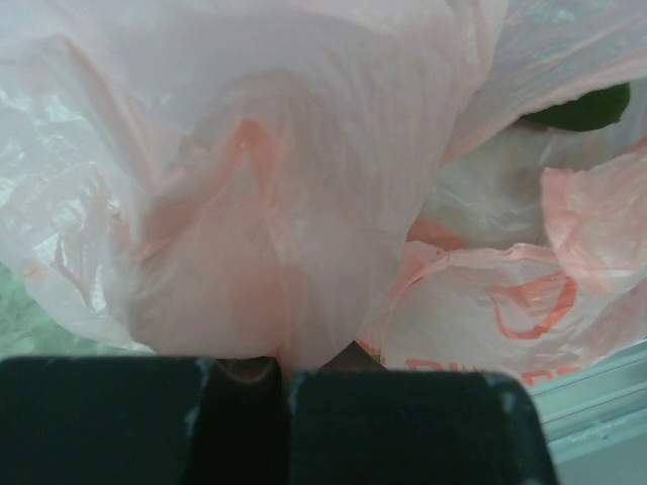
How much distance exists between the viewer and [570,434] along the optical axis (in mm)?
307

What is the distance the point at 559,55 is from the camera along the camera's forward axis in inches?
8.38

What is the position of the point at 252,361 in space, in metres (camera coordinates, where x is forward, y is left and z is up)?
(0.077, 0.014, -0.023)

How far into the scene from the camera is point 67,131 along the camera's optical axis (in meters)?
0.18

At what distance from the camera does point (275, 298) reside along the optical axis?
0.12m

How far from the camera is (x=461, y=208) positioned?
0.24 meters

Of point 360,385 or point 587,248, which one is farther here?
point 587,248

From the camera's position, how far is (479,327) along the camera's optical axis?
20.7 centimetres

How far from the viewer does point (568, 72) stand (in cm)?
21.3

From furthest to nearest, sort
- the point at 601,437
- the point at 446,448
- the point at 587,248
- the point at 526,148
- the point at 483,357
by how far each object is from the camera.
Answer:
the point at 601,437 → the point at 526,148 → the point at 483,357 → the point at 587,248 → the point at 446,448

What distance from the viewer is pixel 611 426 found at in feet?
1.03

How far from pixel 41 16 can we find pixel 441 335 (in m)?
0.24

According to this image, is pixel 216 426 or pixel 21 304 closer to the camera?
pixel 216 426

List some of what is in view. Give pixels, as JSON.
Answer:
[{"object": "plastic bag", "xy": [254, 202]}]

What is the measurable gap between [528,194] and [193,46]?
20.4 centimetres

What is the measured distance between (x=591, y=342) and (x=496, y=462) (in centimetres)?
22.4

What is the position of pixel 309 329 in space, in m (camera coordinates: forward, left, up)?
(0.098, 0.003, -0.021)

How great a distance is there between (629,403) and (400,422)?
38.4 centimetres
